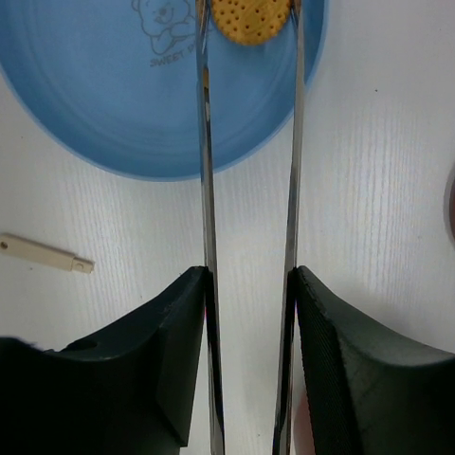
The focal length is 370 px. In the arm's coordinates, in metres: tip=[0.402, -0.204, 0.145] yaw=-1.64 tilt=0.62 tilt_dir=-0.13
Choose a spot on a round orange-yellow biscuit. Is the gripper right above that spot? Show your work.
Round orange-yellow biscuit: pixel (247, 23)
Going straight down, the gripper lands at: (242, 210)
Error right in the picture ≈ 0.005 m
Error up in the picture ≈ 0.119 m
Picture right, in the arm's axes = (cos(yaw), sin(yaw)) = (cos(-1.64), sin(-1.64)) = (-0.069, -0.998)
Picture up, in the arm's axes = (-sin(yaw), cos(yaw)) = (0.998, -0.069)
Move = error right · picture right + error up · picture up = 0.005 · (-0.069, -0.998) + 0.119 · (0.998, -0.069) = (0.118, -0.013) m
Goal = tip + move = (0.402, -0.204) + (0.118, -0.013) = (0.520, -0.217) m
Length of the move = √(0.118² + (-0.013)²) = 0.119 m
Lined up (within 0.02 m)? 0.119 ≥ 0.02, so no
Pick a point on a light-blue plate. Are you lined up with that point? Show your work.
Light-blue plate: pixel (102, 70)
Going straight down, the gripper lands at: (242, 210)
Error right in the picture ≈ -0.089 m
Error up in the picture ≈ 0.097 m
Picture right, in the arm's axes = (cos(yaw), sin(yaw)) = (cos(-1.64), sin(-1.64)) = (-0.069, -0.998)
Picture up, in the arm's axes = (-sin(yaw), cos(yaw)) = (0.998, -0.069)
Move = error right · picture right + error up · picture up = -0.089 · (-0.069, -0.998) + 0.097 · (0.998, -0.069) = (0.103, 0.082) m
Goal = tip + move = (0.402, -0.204) + (0.103, 0.082) = (0.505, -0.122) m
Length of the move = √(0.103² + 0.082²) = 0.132 m
Lined up (within 0.02 m)? 0.132 ≥ 0.02, so no
